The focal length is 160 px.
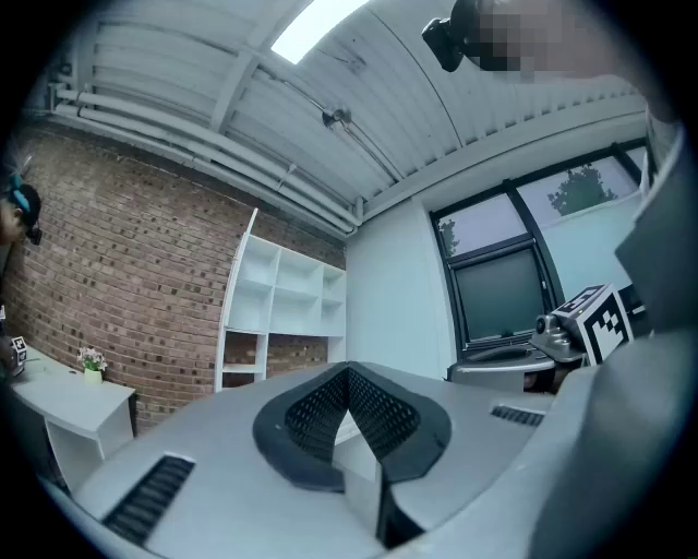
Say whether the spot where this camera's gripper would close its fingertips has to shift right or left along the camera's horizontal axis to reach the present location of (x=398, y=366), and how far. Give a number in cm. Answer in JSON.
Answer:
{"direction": "right", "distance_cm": 41.9}

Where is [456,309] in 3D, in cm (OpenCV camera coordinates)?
(95.8, 27.4, 131.9)

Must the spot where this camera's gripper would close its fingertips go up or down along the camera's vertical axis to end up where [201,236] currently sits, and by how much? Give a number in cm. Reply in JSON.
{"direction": "up", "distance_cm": 39.2}

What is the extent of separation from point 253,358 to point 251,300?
1.512ft

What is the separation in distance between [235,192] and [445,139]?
82.24 inches

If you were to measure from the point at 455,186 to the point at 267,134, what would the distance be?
1.903m

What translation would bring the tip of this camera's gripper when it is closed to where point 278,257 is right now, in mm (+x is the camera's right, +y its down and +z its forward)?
(-547, -220, 1074)

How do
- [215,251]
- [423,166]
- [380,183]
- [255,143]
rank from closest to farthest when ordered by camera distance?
[215,251] → [255,143] → [423,166] → [380,183]

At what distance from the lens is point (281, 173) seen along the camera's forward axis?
3.965ft

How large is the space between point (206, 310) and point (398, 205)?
2116mm

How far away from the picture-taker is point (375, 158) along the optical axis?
1471 millimetres

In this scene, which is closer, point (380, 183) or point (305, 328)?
point (305, 328)

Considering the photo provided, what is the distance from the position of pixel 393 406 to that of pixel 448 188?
1.950 metres

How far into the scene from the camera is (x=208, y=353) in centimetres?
89.5

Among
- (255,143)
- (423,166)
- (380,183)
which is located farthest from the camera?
(380,183)

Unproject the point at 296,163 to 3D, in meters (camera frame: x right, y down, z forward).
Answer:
(-0.568, -1.228, 1.489)

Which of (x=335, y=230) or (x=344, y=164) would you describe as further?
(x=335, y=230)

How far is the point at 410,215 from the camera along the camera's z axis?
1646 millimetres

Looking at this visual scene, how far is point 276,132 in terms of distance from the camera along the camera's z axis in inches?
45.17

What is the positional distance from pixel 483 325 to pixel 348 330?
1.356 meters

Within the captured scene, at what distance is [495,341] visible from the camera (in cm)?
105.5

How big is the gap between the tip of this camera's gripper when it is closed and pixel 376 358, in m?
1.561

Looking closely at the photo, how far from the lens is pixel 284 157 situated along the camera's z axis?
141.0 centimetres

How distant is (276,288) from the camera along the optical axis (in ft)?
3.755

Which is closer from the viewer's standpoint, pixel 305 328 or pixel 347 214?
pixel 305 328

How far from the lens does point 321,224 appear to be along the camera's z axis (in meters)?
1.950

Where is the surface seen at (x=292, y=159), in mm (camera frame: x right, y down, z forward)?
(-594, -1244, 1449)
